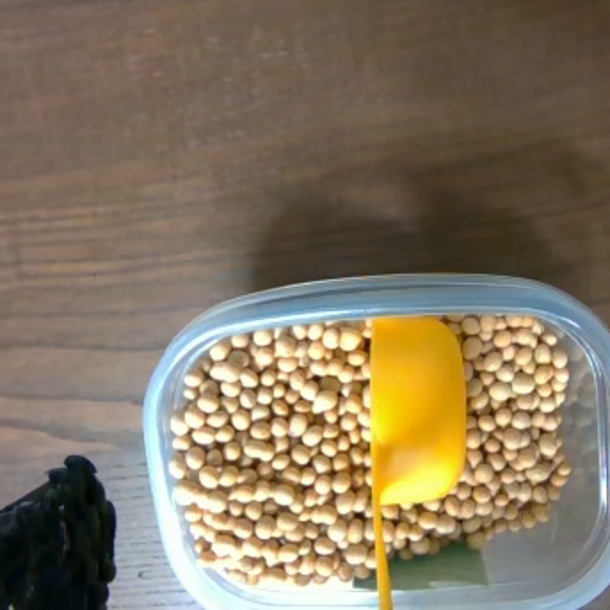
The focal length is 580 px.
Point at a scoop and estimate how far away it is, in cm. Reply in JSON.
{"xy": [418, 415], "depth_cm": 19.4}
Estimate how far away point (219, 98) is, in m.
0.24
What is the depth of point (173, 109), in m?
0.25
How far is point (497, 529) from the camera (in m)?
0.22
